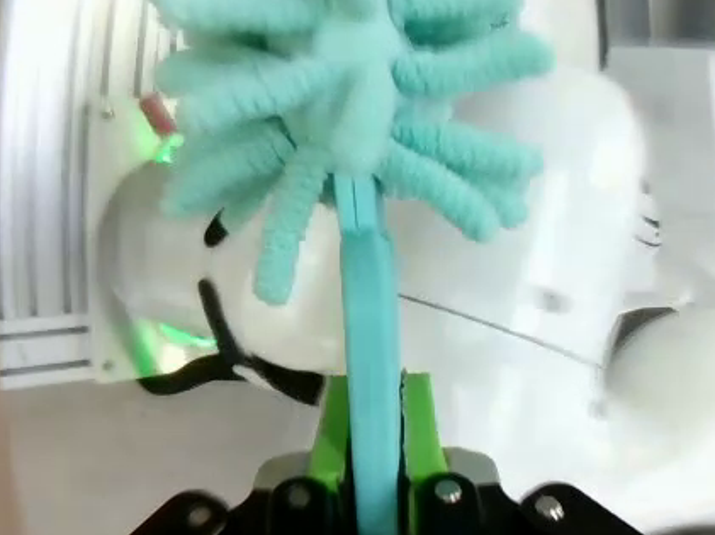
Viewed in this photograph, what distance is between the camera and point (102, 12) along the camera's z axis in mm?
444

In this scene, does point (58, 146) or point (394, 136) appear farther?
point (58, 146)

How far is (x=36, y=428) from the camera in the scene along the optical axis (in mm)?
1020

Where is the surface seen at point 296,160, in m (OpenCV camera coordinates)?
(-0.011, -0.019, 0.108)

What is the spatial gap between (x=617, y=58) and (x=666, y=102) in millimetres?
69

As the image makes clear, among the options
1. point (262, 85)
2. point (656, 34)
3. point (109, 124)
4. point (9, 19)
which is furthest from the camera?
point (656, 34)

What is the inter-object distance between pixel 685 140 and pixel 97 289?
21.89 inches

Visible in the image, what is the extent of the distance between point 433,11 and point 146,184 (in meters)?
0.39

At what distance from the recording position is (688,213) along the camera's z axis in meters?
0.59

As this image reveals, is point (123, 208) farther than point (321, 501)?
Yes

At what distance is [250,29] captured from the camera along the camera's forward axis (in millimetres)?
103

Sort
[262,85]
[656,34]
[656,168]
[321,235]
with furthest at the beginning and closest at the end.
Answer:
[656,34] > [656,168] > [321,235] > [262,85]

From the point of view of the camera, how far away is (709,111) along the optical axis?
0.49 meters

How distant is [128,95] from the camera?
1.531 feet

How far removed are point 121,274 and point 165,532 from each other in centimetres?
39.6

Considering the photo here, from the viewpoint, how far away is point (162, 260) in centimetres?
40.6

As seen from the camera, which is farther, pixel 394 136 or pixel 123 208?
pixel 123 208

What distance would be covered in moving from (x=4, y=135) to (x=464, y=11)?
16.74 inches

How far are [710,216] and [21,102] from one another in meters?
0.66

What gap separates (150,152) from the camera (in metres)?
0.48

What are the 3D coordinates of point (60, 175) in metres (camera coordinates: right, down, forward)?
(-0.236, -0.072, 0.447)

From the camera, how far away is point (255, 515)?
4.19 inches

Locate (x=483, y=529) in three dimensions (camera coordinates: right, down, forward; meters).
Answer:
(0.021, 0.044, 0.096)
